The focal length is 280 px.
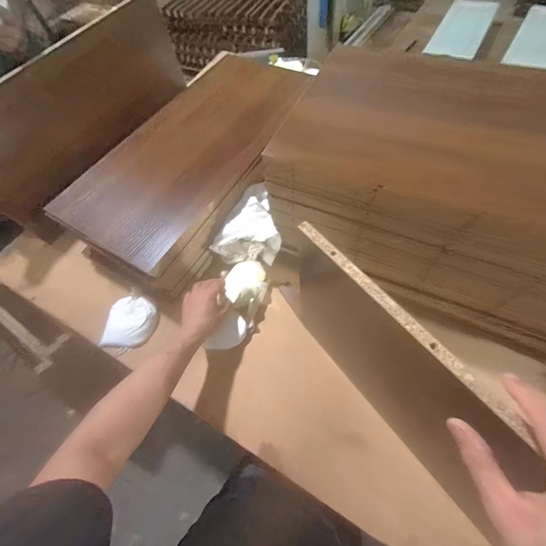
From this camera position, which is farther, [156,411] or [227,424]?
[227,424]

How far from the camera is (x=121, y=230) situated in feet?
1.91

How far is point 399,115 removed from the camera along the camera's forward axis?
522mm

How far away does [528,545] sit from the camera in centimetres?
17.2

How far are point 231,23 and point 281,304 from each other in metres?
2.58

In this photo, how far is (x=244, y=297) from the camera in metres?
0.62

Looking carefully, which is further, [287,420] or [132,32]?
[132,32]

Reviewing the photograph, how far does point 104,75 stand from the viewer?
0.79 metres

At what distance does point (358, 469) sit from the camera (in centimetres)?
50.6

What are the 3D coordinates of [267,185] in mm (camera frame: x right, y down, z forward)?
(-10, -154, 485)

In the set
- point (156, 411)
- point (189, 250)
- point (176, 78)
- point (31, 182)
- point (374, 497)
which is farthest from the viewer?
point (176, 78)

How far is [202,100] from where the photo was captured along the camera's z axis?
757 mm

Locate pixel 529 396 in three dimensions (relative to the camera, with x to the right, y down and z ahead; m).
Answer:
(0.183, 0.088, 0.198)

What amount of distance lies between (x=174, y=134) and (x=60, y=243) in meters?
0.47

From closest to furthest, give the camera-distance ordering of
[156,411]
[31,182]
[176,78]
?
[156,411] → [31,182] → [176,78]

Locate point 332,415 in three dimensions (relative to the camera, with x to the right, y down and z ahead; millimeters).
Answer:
(119, 285, 555)

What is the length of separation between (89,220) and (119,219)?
8.0 centimetres

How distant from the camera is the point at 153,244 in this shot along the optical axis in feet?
1.82

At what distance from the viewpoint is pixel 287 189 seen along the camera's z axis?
0.47 meters

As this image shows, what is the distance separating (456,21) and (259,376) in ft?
8.49

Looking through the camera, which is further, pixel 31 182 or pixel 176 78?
pixel 176 78

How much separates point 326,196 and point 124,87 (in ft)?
2.67

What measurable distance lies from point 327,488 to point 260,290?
1.297 feet
